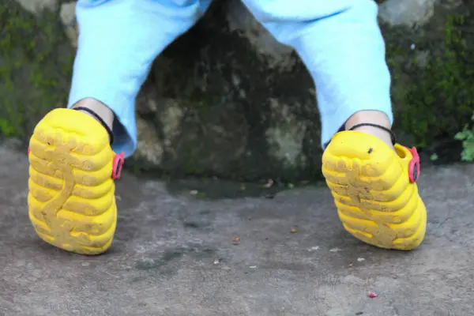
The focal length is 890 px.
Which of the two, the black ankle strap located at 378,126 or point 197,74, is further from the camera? point 197,74
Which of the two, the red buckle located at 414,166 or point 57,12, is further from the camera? point 57,12
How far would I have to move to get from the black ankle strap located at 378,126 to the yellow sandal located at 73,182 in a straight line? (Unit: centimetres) approximately 28.5cm
